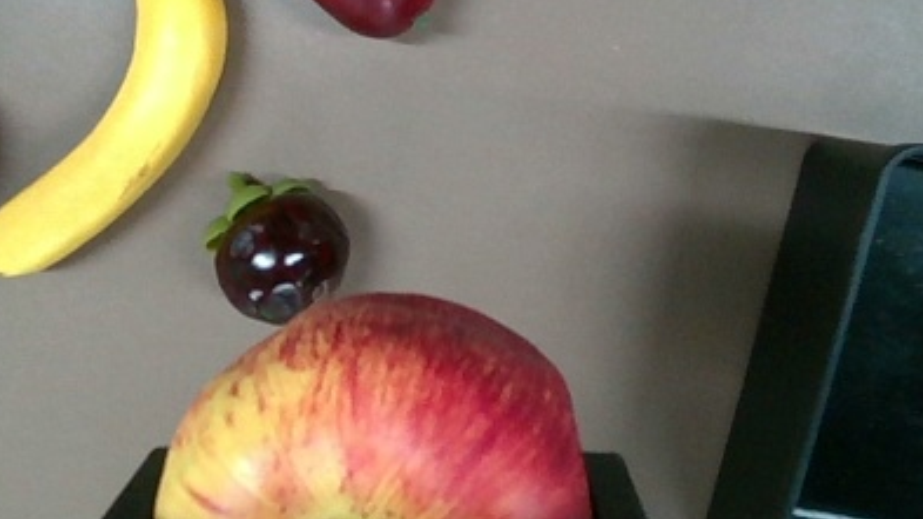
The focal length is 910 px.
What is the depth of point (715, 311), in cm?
43.8
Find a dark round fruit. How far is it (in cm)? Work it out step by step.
Position in the image: (285, 250)
Edge pixels: (224, 292), (337, 217)
Apparent size = √((337 - 224)² + (292 - 217)²) = 136 px
Actual size ≈ 5.9 cm
Distance from the camera = focal length × actual size / apparent size = 910 × 5.9 / 136 = 39.5 cm
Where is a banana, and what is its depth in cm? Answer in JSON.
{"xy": [156, 113], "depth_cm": 39.7}
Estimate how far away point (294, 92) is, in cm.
43.1
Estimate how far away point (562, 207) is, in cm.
43.3
